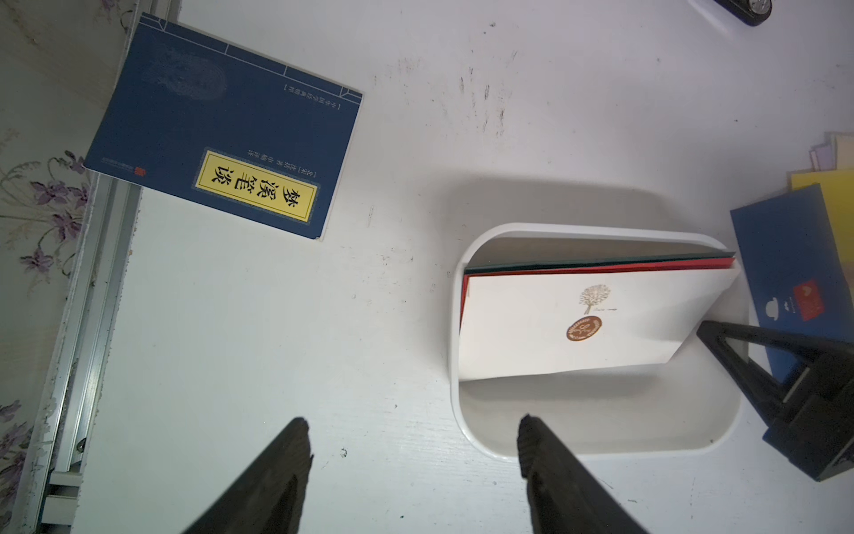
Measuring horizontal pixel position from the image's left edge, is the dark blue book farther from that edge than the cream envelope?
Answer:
no
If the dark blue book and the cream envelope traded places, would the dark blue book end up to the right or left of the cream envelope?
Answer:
right
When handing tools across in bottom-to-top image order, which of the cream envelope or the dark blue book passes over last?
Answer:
the dark blue book
